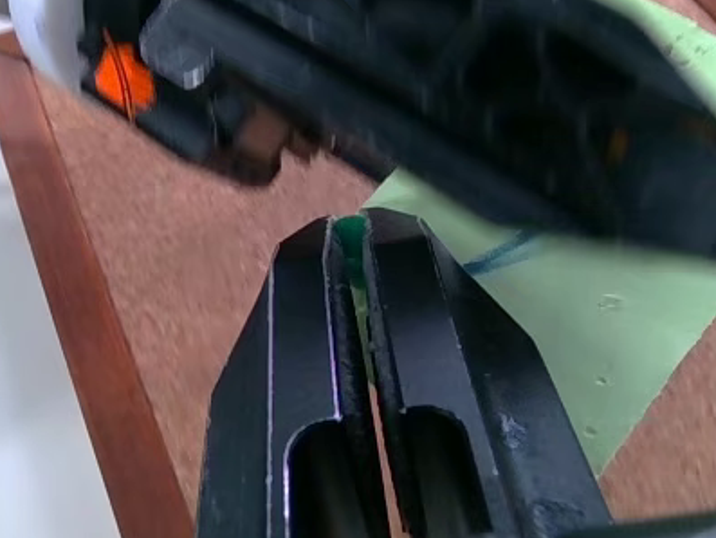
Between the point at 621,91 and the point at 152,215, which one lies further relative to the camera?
the point at 152,215

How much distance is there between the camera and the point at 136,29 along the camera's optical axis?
102mm

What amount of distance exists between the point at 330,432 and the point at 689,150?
0.060 meters

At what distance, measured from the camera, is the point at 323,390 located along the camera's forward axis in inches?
2.64

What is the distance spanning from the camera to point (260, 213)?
0.766 ft

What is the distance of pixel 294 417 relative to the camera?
65 millimetres

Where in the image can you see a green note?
(660, 271)

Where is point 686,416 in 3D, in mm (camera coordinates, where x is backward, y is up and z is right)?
(-222, -43, 96)

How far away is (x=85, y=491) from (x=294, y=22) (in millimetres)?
152

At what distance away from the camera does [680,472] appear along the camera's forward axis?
21.5cm

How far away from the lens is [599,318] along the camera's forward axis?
3.68 inches

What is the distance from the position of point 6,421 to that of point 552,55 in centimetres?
18.0

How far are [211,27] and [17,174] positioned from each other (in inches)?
6.35

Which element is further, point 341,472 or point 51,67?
point 51,67

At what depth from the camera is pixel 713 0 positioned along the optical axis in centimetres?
30.6

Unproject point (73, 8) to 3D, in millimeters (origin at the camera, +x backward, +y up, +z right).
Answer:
(-103, 40, -44)

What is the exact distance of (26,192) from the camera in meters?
0.225

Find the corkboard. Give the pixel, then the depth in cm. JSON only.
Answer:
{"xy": [154, 306], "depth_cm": 21.5}

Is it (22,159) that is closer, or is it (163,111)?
(163,111)
